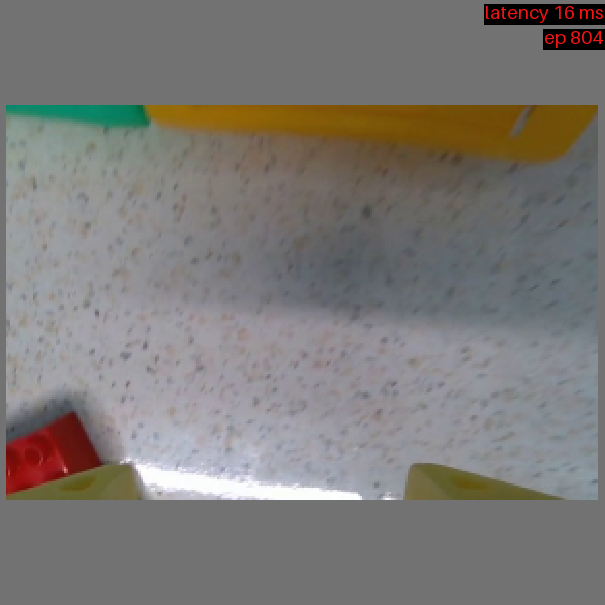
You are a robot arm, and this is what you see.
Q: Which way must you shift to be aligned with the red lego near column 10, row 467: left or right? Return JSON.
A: {"answer": "left"}
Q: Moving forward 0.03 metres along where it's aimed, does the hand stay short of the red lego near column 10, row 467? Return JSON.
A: {"answer": true}
